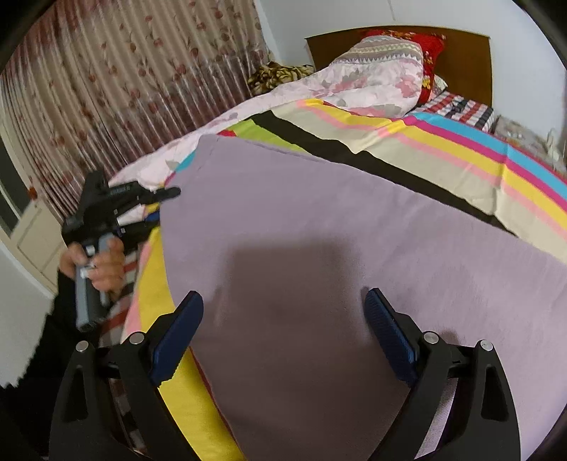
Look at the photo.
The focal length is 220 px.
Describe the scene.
A large greyish-lilac cloth is spread over a bed with a colorful striped cover. A hand at the left holds a black gripping device near the cloth's edge, and pillows and a wooden headboard are at the back. A patterned curtain hangs at the upper left.

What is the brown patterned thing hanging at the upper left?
A curtain

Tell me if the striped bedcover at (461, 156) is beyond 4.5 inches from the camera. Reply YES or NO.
YES.

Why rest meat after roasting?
Resting lets the juices settle back through the meat so less runs out when it is cut.

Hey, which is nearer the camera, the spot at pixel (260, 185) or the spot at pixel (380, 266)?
The spot at pixel (380, 266).

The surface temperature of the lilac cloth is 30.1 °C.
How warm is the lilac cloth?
The lilac cloth's surface temperature is 30.1 °C.

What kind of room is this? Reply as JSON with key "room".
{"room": "bedroom"}

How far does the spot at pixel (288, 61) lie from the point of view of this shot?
66.7 inches.

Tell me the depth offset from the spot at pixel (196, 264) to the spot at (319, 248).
-1.3 inches.

